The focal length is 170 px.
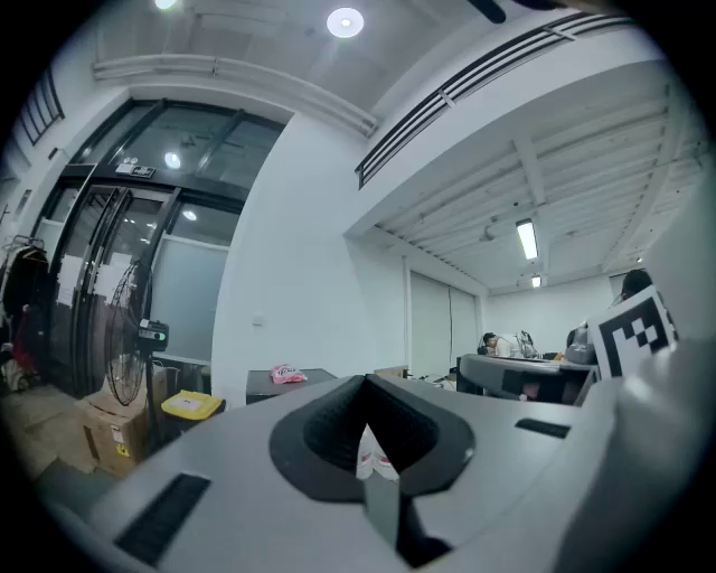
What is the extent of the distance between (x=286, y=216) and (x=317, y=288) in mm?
852

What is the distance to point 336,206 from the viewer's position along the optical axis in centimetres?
205.6

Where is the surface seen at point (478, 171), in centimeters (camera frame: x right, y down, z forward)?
(112.3, -110.9, 121.5)

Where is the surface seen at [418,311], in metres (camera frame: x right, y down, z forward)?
(1.034, 0.405, 2.844)

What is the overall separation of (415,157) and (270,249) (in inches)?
61.12

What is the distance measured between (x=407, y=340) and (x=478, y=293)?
3.300 metres

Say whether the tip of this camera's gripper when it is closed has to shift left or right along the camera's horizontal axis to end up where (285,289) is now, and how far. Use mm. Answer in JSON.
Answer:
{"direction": "left", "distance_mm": 720}

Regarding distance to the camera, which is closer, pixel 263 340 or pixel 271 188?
pixel 263 340

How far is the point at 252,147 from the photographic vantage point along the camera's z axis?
1888 millimetres

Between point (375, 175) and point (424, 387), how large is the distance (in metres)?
2.007

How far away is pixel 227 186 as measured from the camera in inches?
60.14

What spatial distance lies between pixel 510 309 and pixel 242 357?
6106mm

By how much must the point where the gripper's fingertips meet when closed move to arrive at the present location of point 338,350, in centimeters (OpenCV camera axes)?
(-23.5, 61.3, 162.1)

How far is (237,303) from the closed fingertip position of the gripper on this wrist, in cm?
159.2

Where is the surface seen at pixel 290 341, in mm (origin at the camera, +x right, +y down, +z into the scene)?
(-652, 502, 1481)

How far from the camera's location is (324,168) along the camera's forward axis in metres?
2.068

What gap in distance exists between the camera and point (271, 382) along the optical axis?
0.878m

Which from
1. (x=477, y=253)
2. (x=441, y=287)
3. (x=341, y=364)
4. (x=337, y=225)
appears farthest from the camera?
(x=441, y=287)

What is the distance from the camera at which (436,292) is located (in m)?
3.291

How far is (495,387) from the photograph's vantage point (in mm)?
104

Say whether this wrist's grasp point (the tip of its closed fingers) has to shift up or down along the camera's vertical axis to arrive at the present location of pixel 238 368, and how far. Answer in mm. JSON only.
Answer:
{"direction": "down", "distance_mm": 632}

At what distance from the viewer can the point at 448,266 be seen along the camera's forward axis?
3.286m

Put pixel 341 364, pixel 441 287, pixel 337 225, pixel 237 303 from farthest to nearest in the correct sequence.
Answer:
pixel 441 287 → pixel 337 225 → pixel 341 364 → pixel 237 303

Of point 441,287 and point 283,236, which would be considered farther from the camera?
point 441,287

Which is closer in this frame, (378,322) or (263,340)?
(263,340)

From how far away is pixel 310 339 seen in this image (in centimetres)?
159.2

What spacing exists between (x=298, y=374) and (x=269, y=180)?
199.7 centimetres
